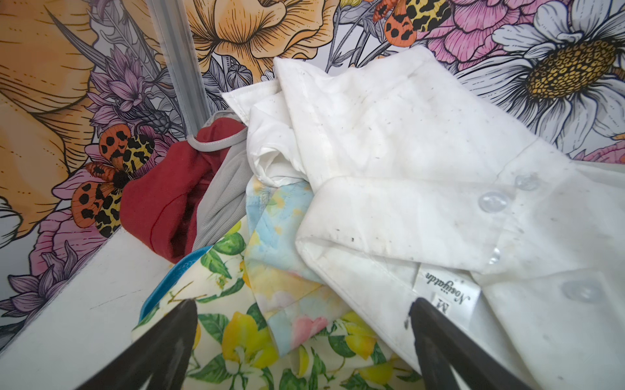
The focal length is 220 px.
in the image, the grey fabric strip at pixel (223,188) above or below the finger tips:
Above
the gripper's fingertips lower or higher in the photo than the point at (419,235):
Lower
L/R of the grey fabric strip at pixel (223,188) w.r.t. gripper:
Left
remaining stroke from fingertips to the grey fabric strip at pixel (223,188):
118 mm
